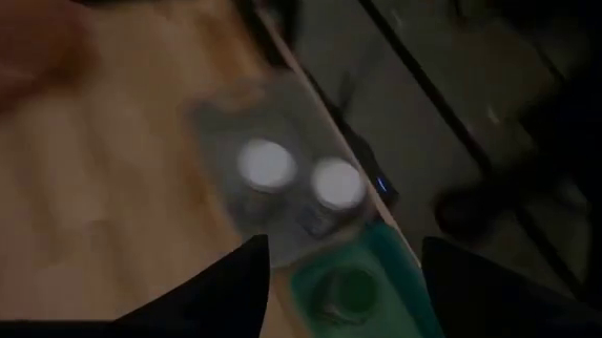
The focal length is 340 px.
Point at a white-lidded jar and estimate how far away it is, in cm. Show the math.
Location: (267, 164)
Edges: (242, 179), (294, 179)
Span in pixels = 294 - 242 = 52 px
True span ≈ 4.8 cm
Distance = focal length × true span / span in pixels = 340 × 4.8 / 52 = 31.4 cm
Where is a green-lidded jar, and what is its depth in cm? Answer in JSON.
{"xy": [346, 290], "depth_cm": 33.0}
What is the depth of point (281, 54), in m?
0.491
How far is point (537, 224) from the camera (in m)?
1.478
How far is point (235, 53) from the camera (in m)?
0.486
